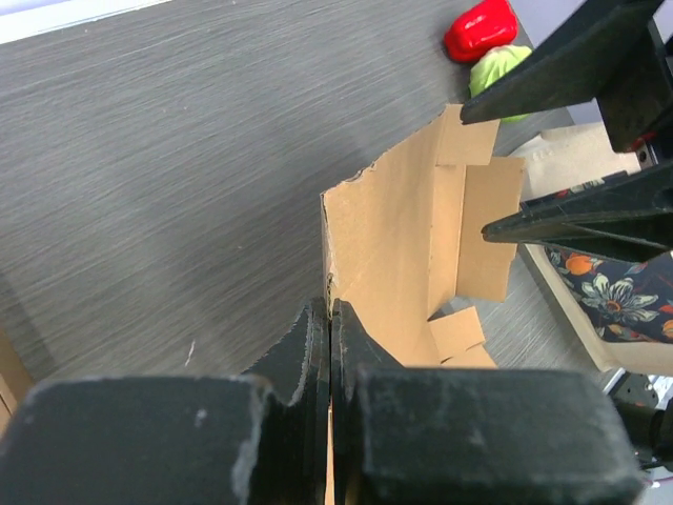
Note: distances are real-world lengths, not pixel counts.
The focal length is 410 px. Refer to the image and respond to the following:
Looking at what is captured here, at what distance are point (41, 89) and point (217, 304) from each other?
0.830 ft

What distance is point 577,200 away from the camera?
0.181 metres

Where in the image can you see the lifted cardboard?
(400, 233)

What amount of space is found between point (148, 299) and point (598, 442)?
40.2 cm

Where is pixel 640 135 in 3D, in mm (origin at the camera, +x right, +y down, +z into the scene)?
(151, -59, 203)

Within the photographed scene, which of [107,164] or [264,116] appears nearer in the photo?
[107,164]

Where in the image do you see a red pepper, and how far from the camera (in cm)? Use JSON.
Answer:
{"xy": [481, 27], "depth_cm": 53.5}

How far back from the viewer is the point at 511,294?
0.556 m

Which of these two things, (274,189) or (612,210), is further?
(274,189)

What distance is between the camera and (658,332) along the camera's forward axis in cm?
49.8

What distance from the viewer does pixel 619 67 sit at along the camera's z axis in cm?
21.0

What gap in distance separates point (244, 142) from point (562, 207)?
34.1 cm

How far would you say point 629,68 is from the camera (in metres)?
0.204

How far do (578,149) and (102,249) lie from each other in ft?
1.672

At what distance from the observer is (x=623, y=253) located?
0.675 feet

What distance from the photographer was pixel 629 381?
0.609 metres

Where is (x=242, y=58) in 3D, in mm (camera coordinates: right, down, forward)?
(-106, -218, 456)

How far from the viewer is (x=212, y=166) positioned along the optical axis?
1.394 ft

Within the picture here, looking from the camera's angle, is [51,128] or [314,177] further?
[314,177]
